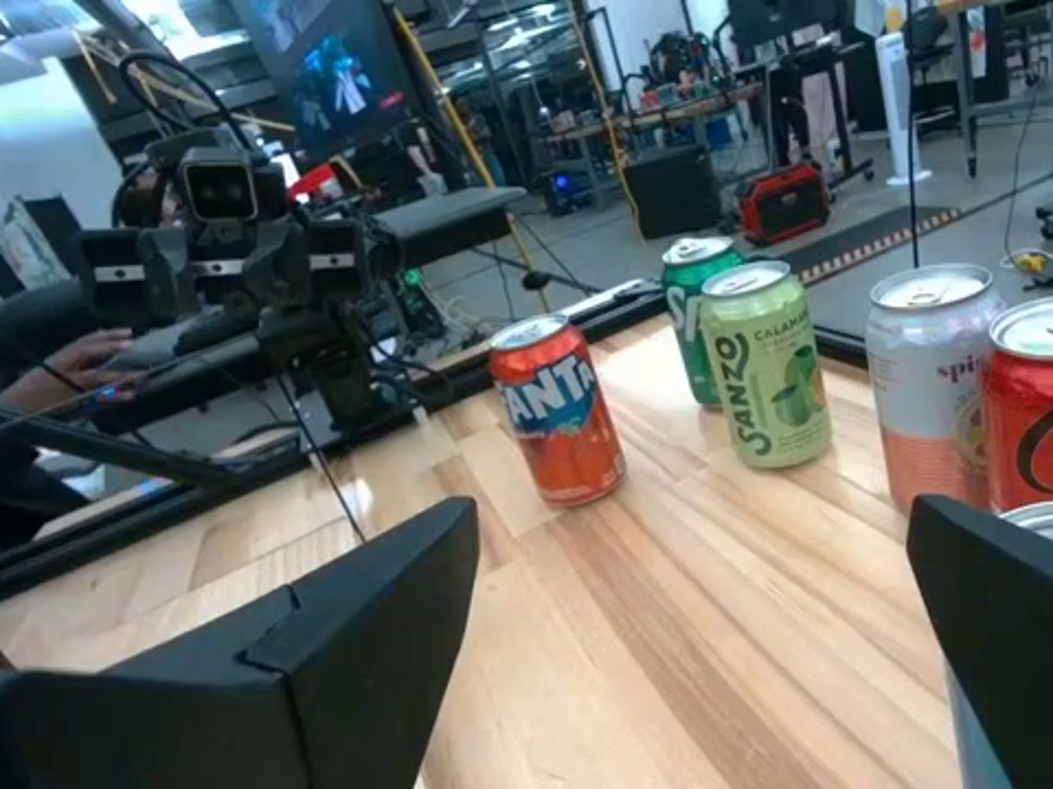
If a robot that mixes up left and right were told to grab the one on the left in this view, which of the silver-topped can at (935, 305) or the green can at (755, 316) would it grab?
[a] the green can
[b] the silver-topped can
[b]
A pointer held at the green can at (755, 316) should indicate the silver-topped can at (935, 305). Which way in the image does it aim horizontally, left or right?
[a] left
[b] right
[b]
